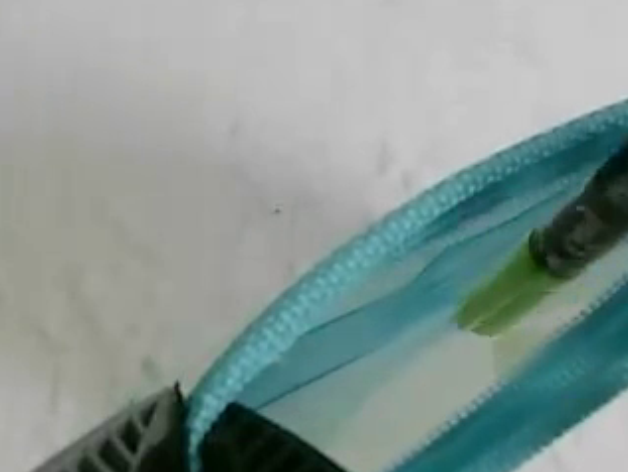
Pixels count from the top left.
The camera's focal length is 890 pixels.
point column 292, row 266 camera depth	0.322 meters
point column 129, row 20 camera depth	0.343 meters
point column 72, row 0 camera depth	0.344 meters
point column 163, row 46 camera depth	0.341 meters
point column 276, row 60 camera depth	0.341 meters
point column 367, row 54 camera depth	0.344 meters
